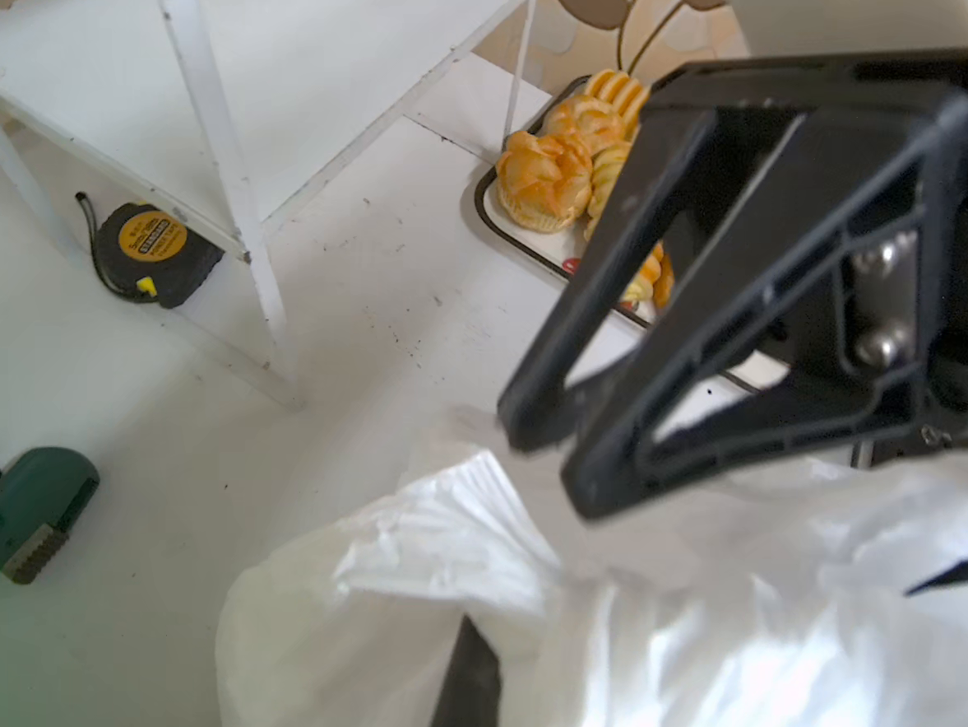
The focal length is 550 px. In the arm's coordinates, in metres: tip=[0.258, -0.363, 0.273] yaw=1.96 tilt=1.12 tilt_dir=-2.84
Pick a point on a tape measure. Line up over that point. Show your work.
Tape measure: pixel (155, 258)
Going straight down, the gripper lands at: (416, 721)
Error right in the image ≈ -0.201 m
Error up in the image ≈ 0.240 m
Image right, in the arm's axes = (cos(yaw), sin(yaw)) = (cos(1.96), sin(1.96)) = (-0.379, 0.925)
Image up, in the arm's axes = (-sin(yaw), cos(yaw)) = (-0.925, -0.379)
Move = error right × image right + error up × image up = -0.201 × (-0.379, 0.925) + 0.240 × (-0.925, -0.379) = (-0.146, -0.277) m
Goal = tip + move = (0.258, -0.363) + (-0.146, -0.277) = (0.112, -0.640) m
Length of the move = √((-0.146)² + (-0.277)²) = 0.313 m
Already lined up (within 0.02 m)? 0.313 ≥ 0.02, so no
